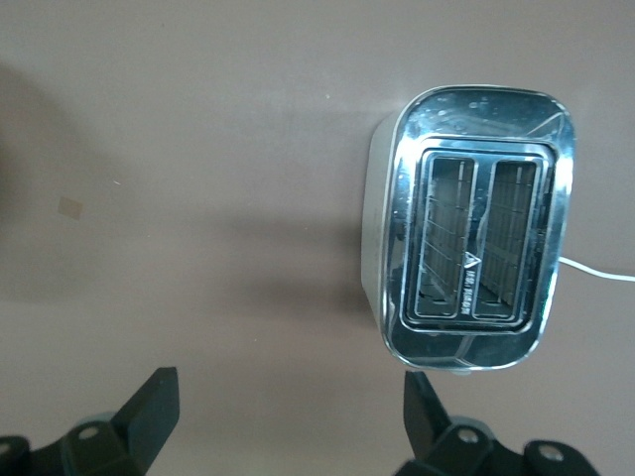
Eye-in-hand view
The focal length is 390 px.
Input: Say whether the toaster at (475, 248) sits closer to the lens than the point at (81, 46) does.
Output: Yep
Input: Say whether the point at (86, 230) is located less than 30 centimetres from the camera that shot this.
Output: Nope
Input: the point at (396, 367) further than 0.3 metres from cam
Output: Yep
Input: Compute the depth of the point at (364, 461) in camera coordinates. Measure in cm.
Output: Roughly 58.3 centimetres.
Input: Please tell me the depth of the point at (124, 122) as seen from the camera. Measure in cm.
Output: I'd estimate 48.1 centimetres.
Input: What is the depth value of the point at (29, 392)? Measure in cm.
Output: Estimated at 55.4 centimetres.
